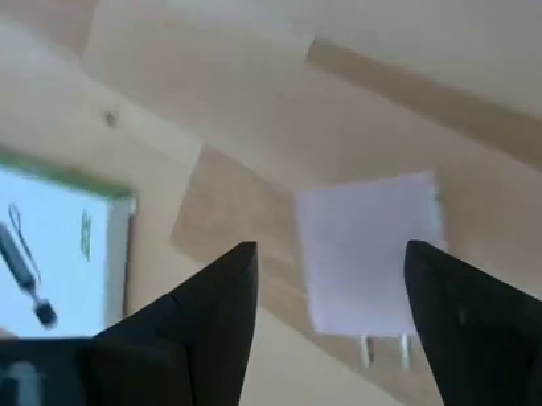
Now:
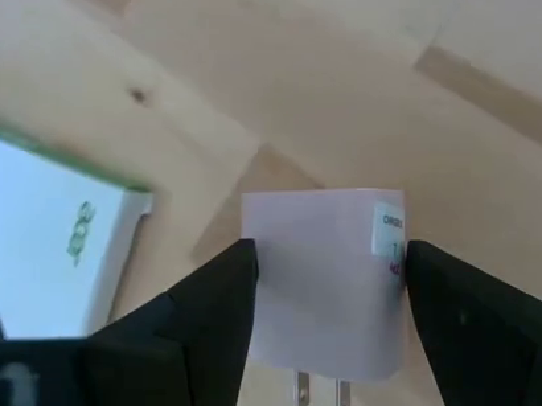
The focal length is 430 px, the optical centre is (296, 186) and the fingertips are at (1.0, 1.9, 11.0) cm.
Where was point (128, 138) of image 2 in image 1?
[109, 153]
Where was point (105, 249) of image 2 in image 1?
[104, 247]
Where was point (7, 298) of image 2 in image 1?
[51, 289]
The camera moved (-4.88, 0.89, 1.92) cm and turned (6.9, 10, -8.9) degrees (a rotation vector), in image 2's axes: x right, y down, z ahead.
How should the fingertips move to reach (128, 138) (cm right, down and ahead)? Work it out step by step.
Match in image 1: (109, 153)
Lens distortion: small
Corrected for the turn = (109, 153) rotated by (-6.9, -10, 8.9) degrees = (17, 167)
Parallax in x = 17 - 128 = -111 px
Pixels from centre = 17 - 296 = -279 px
Depth = (focal length * move right - pixels from centre * move ahead) / parallax = (430 * (-4.88) - (-279) * 1.92) / (-111) = (-2098.4 - (-535.68)) / (-111) = -1562.72 / (-111) = 14.1 cm
Right of the camera = (x - centre x) * depth / focal length = (128 - 296) * 14.1 / 430 = -5.5 cm
Down from the camera = (y - centre y) * depth / focal length = (138 - 186) * 14.1 / 430 = -1.6 cm
From the fingertips = (right, down, depth) - fingertips = (-5.5, -1.6, 14.1) - (1.0, 1.9, 11.0) = (-6.5, -3.5, 3.1) cm
Between the fingers? no
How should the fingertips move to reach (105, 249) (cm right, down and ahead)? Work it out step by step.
Match in image 1: (104, 247)
Lens distortion: small
Corrected for the turn = (104, 247) rotated by (-6.9, -10, 8.9) degrees = (-13, 269)
Parallax in x = -13 - 105 = -118 px
Pixels from centre = -13 - 296 = -309 px
Depth = (focal length * move right - pixels from centre * move ahead) / parallax = (430 * (-4.88) - (-309) * 1.92) / (-118) = (-2098.4 - (-593.28)) / (-118) = -1505.12 / (-118) = 12.8 cm
Right of the camera = (x - centre x) * depth / focal length = (105 - 296) * 12.8 / 430 = -5.7 cm
Down from the camera = (y - centre y) * depth / focal length = (249 - 186) * 12.8 / 430 = 1.9 cm
From the fingertips = (right, down, depth) - fingertips = (-5.7, 1.9, 12.8) - (1.0, 1.9, 11.0) = (-6.7, 0.0, 1.8) cm
Between the fingers? no
